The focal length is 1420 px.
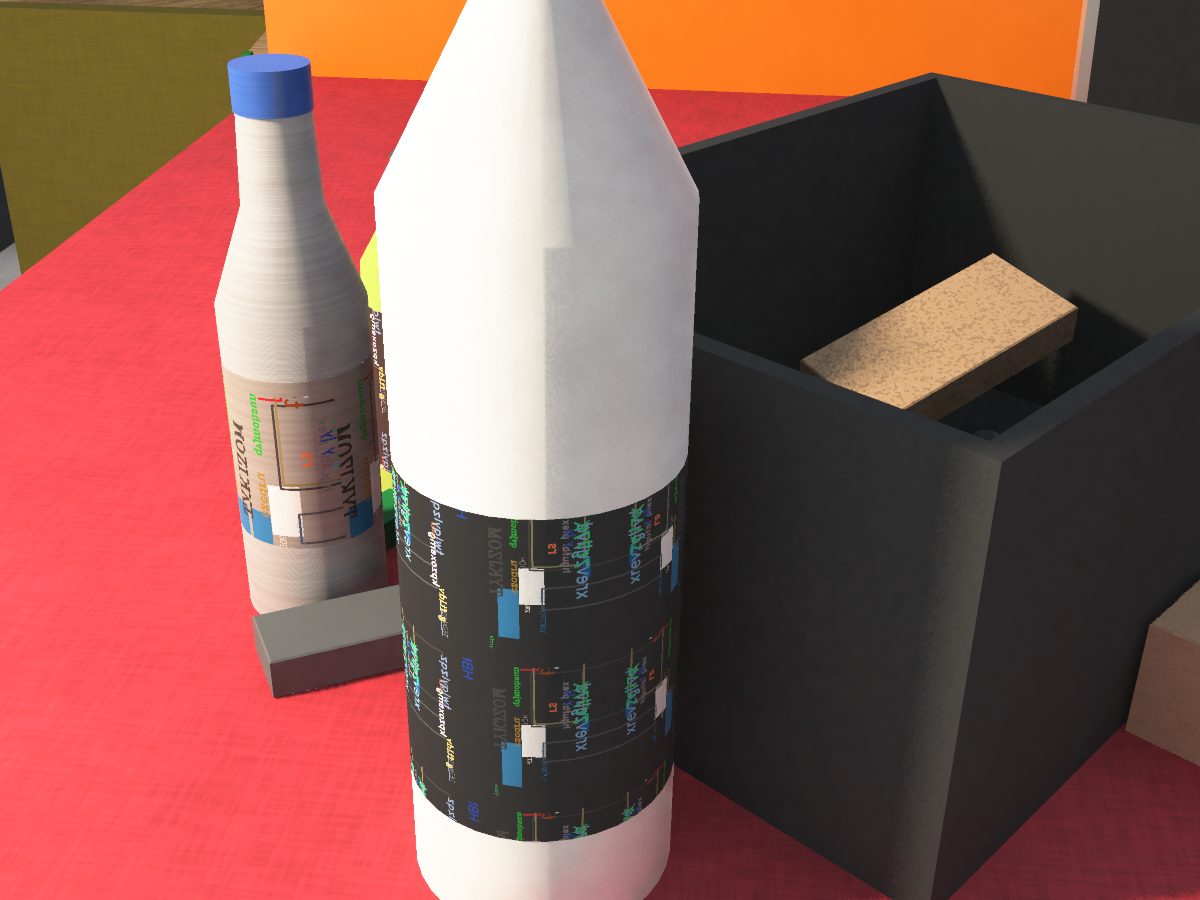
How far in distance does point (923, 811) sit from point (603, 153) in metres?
0.23

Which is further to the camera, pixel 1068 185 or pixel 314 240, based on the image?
pixel 1068 185

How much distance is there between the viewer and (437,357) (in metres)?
0.37

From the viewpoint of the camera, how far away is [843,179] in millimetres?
742

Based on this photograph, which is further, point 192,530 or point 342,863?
point 192,530

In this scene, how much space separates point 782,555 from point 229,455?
383 mm

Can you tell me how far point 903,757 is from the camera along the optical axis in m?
0.45

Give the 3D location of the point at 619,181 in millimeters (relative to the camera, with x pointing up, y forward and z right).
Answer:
(67, 354, 5)

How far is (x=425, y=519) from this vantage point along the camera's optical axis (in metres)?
0.40

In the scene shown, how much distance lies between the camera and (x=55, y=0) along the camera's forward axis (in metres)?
3.92

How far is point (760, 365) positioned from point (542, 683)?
11.8 centimetres

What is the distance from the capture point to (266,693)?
1.856 feet

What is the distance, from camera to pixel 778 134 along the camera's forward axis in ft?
2.25

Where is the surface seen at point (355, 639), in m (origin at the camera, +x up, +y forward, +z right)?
(-0.076, 0.568, -0.098)

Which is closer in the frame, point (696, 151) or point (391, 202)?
point (391, 202)

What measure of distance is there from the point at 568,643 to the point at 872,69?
1.13 m

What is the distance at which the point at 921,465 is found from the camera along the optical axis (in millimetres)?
404
